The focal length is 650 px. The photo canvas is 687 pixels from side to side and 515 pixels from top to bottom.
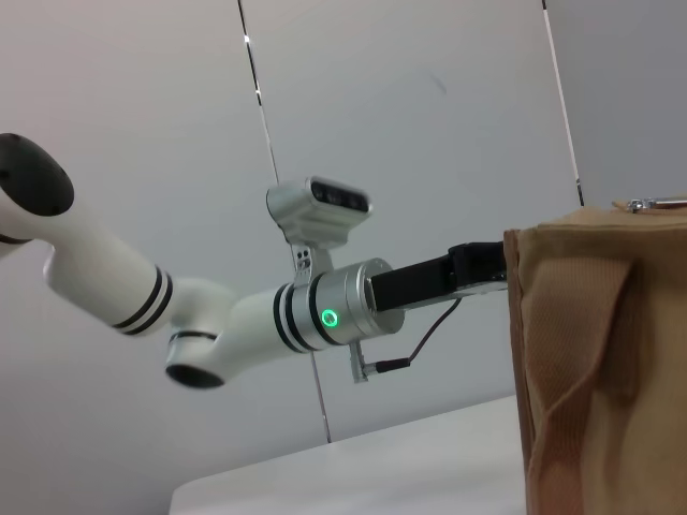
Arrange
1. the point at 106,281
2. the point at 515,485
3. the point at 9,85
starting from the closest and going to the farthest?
1. the point at 106,281
2. the point at 515,485
3. the point at 9,85

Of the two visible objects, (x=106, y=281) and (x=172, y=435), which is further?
(x=172, y=435)

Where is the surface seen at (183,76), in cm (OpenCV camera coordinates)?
(-21.2, -23.1, 82.7)

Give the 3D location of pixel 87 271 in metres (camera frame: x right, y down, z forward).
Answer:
(-0.198, 0.010, 0.493)

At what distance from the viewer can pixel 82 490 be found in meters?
0.779

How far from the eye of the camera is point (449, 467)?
66.2cm

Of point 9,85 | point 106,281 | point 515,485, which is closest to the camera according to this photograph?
point 106,281

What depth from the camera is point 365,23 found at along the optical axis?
869mm

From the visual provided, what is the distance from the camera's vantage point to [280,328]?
1.727 ft

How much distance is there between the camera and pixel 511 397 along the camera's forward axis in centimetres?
87.6

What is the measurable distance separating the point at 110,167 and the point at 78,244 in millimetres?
350

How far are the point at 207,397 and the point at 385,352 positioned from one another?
0.234 meters

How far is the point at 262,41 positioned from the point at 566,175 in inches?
17.76

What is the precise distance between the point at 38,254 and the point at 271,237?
0.277 meters

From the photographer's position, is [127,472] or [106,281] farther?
[127,472]

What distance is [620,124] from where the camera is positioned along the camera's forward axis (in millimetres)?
806

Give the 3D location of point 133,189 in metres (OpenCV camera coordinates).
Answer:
(-0.268, -0.086, 0.808)

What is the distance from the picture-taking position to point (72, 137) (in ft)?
2.622

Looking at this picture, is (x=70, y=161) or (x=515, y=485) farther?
(x=70, y=161)

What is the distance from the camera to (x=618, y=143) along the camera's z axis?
2.681ft

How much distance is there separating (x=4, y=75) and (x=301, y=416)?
0.552 metres

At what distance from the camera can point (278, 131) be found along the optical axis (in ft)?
2.766

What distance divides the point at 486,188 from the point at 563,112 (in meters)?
0.155
